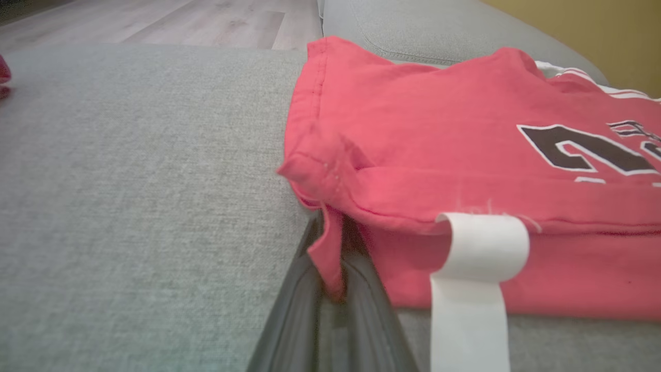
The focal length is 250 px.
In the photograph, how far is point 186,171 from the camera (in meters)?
0.110

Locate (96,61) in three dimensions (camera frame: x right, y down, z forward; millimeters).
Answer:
(-182, -106, 186)

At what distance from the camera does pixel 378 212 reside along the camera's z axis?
8.7 cm

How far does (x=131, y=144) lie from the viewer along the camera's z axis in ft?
0.389

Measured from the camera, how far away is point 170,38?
4.082ft

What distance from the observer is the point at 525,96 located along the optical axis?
0.579 feet

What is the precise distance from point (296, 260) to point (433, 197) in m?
0.057

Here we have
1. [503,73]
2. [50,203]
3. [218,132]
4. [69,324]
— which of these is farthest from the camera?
[503,73]

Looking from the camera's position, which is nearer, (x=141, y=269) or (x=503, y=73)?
(x=141, y=269)

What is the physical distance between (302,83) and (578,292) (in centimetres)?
17.3

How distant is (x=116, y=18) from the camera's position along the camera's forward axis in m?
1.398

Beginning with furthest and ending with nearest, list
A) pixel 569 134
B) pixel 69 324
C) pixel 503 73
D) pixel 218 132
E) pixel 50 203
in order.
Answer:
pixel 503 73 > pixel 569 134 > pixel 218 132 > pixel 50 203 > pixel 69 324

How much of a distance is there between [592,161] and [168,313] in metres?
0.210

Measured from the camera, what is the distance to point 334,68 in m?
0.186

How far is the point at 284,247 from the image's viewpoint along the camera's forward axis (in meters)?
0.090

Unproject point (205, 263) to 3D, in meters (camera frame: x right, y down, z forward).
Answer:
(-0.042, 0.022, 0.084)

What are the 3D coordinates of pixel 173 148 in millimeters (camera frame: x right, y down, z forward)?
(-75, -23, 119)

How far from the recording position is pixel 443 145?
0.435 feet

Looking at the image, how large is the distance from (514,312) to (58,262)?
15.2cm

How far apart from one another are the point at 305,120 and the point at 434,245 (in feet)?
0.292

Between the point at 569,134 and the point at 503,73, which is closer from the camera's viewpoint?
the point at 569,134

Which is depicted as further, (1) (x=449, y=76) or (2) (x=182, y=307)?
(1) (x=449, y=76)

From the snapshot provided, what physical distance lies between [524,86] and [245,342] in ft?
0.775
